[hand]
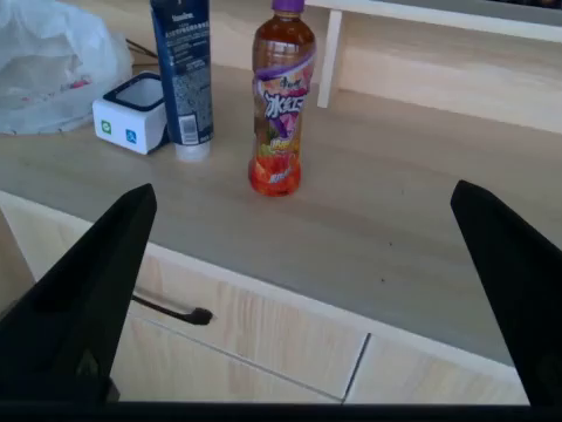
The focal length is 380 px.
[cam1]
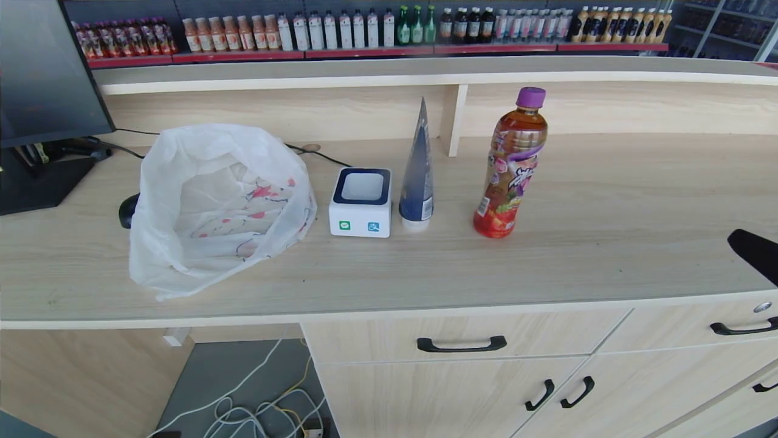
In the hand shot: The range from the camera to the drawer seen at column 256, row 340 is 40.4 cm.
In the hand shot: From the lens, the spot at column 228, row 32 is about 78.1 cm away.
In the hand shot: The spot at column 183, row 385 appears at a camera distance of 53.4 cm.
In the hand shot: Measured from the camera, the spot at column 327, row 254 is 41.5 cm away.
